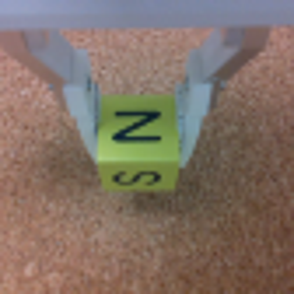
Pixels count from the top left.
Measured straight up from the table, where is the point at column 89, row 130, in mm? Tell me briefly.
It's 64 millimetres up.
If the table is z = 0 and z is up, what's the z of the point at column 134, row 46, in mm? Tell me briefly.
It's 0 millimetres up.
